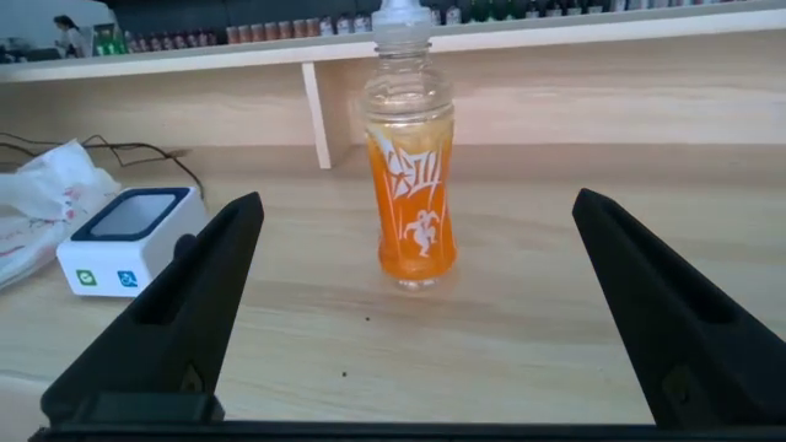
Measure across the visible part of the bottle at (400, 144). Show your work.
Physical span ≈ 5.9 cm
Edge pixels: (367, 145), (451, 143)
Span in pixels = sqrt((451 - 367)^2 + (145 - 143)^2) = 84 px
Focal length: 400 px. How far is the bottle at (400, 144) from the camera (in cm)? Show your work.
Depth = focal length * physical span / span in pixels = 400 * 5.9 / 84 = 28.1 cm
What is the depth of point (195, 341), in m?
0.08
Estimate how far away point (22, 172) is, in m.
0.56
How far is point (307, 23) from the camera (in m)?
1.91
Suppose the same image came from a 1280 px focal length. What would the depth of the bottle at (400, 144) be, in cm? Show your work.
Depth = focal length * physical span / span in pixels = 1280 * 5.9 / 84 = 89.9 cm
